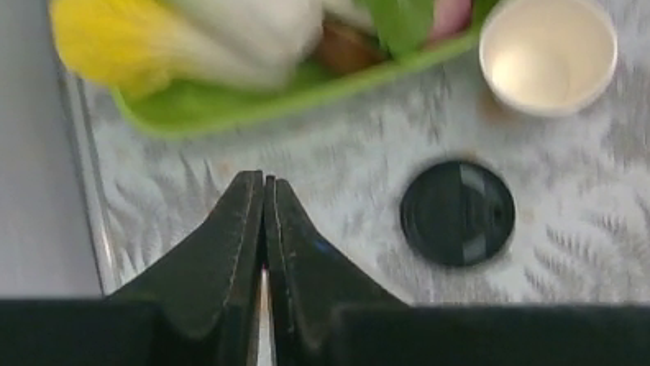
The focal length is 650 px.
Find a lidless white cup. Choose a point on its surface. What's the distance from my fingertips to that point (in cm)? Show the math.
Where the fingertips would meet: at (263, 189), depth ≈ 14.9 cm
Lidless white cup: at (547, 40), depth ≈ 47.6 cm
Forward = object depth − fingertip depth = 47.6 − 14.9 = 32.7 cm
Right of the fingertips ≈ 20.8 cm
Down from the fingertips ≈ -7.0 cm
Distance = √(forward² + right² + down²) = √(32.7² + 20.8² + (-7.0)²) = 39.4 cm
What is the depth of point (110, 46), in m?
0.519
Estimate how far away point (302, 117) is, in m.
0.591
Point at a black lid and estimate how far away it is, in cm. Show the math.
Position in the image: (458, 207)
Edge pixels: (401, 213), (514, 213)
Apparent size = 514 − 401 = 113 px
Actual size ≈ 9.0 cm
Depth = focal length × actual size ÷ apparent size = 650 × 9.0 ÷ 113 = 51.8 cm
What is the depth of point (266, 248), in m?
0.099
